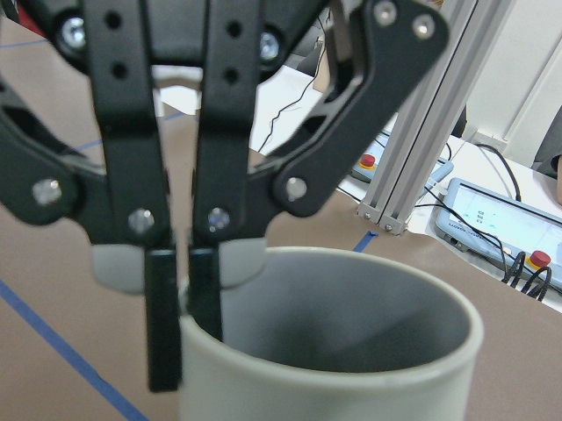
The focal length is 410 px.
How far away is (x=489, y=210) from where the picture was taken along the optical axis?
0.812 m

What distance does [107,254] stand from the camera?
10.1 centimetres

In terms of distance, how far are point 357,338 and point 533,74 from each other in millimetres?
2325

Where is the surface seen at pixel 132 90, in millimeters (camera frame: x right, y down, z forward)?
(-33, -26, 89)

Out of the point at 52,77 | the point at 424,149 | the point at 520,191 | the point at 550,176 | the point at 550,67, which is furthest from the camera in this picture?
the point at 550,67

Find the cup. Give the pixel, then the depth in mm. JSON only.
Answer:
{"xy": [351, 386], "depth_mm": 87}

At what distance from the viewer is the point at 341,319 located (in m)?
0.160

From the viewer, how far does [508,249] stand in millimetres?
712

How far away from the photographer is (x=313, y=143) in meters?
0.103

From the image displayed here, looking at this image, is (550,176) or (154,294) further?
(550,176)

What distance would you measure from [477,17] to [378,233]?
0.899ft

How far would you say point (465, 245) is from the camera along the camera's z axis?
0.712m

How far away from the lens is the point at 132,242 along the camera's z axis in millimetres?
100

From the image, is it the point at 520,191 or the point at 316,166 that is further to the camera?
the point at 520,191

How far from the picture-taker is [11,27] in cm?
88.3

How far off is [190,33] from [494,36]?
0.414 m

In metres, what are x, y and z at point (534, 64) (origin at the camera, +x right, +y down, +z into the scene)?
(1.238, -0.712, 1.984)

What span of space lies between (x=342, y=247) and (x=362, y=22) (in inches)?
17.07
